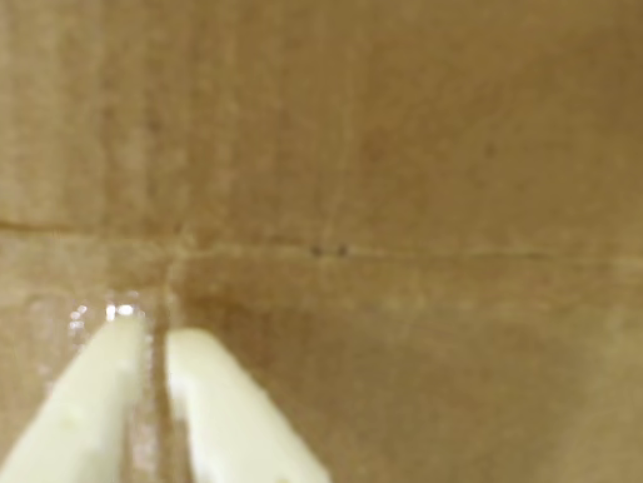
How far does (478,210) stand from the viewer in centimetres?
11.3

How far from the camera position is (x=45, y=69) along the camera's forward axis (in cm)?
10.4

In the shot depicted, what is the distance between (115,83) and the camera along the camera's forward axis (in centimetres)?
10.5

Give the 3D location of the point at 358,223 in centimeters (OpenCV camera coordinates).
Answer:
(0.4, -0.2, 11.2)

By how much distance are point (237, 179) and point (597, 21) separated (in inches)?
1.54

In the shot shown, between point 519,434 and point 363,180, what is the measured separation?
3.5 centimetres

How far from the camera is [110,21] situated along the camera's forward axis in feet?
0.335

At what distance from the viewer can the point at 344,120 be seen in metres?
0.108

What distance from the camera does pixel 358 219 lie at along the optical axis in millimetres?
112

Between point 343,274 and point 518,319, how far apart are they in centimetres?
2.0

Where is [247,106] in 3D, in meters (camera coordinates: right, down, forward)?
(-0.007, -0.014, 0.107)

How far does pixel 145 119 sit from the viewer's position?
0.106 meters

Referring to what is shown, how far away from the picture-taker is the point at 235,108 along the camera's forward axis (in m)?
0.107

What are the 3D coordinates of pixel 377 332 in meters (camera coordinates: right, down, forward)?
(0.006, 0.010, 0.112)

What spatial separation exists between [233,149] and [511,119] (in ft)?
0.093

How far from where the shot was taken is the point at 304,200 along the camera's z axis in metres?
0.111

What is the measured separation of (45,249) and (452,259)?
43 millimetres
